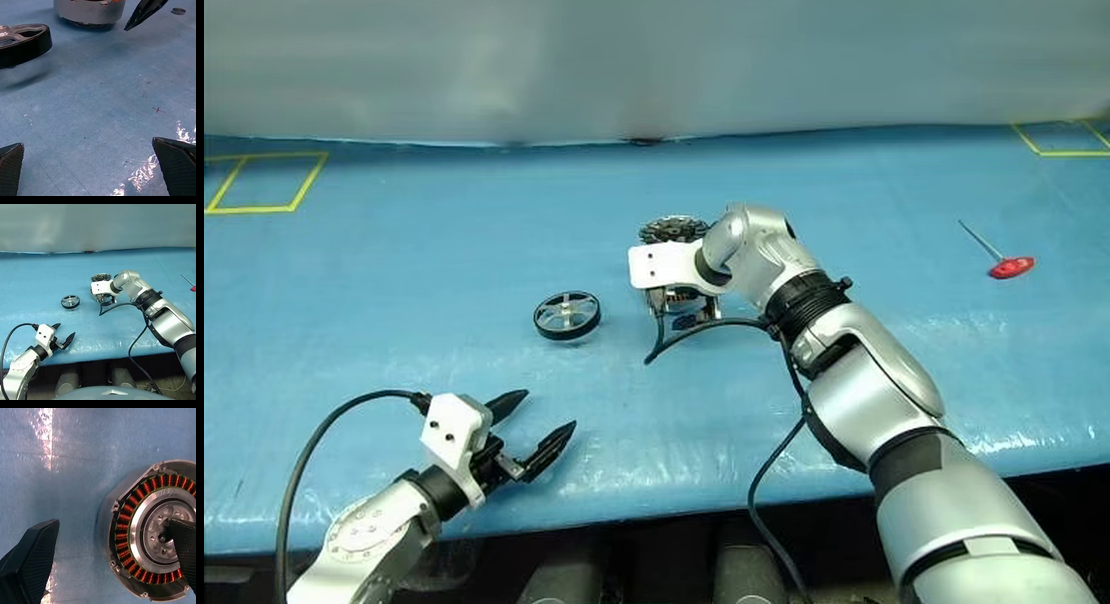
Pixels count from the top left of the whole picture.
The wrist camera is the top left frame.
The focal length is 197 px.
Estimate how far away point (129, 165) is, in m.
0.12
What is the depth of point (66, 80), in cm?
17.7
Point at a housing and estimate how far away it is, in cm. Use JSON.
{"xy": [90, 10], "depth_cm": 22.8}
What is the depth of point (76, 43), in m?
0.22
